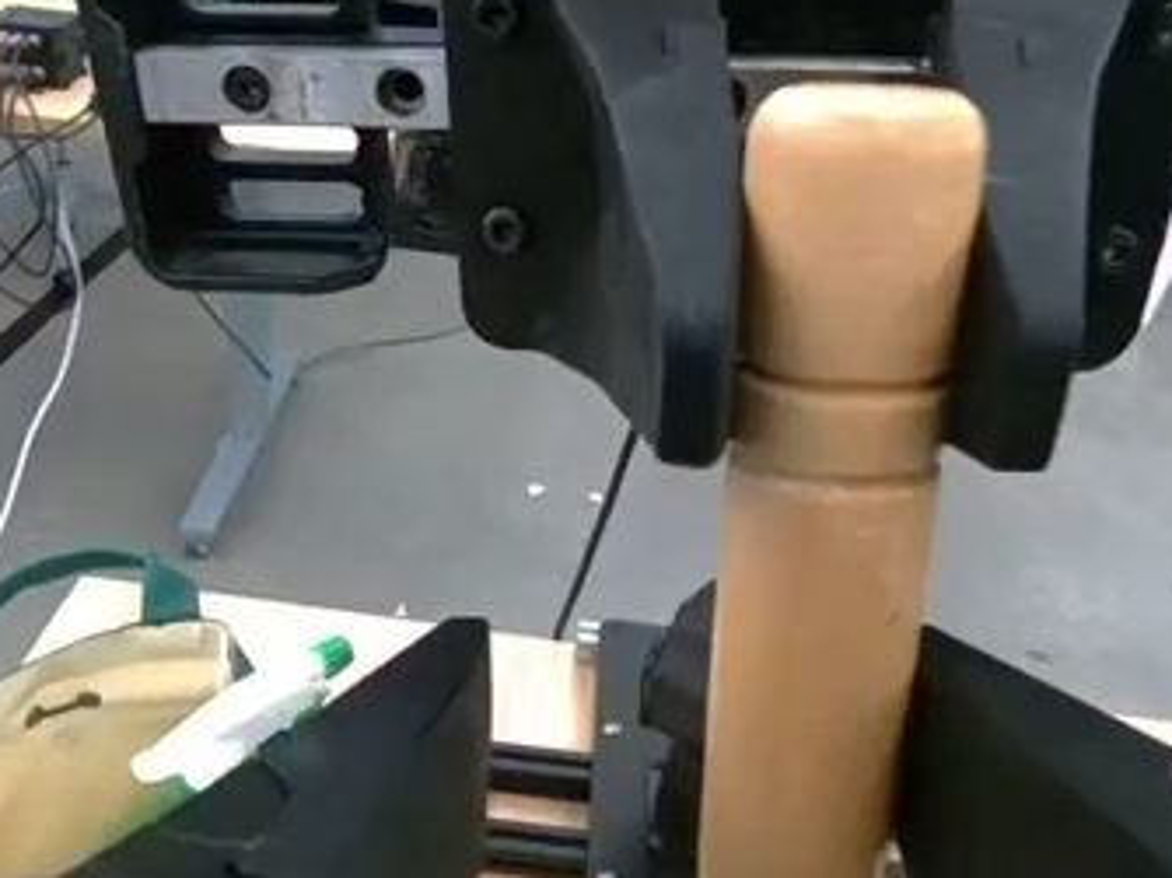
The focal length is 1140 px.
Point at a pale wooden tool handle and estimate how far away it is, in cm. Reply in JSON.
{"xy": [862, 176], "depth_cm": 7.9}
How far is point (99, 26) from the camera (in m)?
0.141
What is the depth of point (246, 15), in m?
0.150
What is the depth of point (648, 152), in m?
0.091
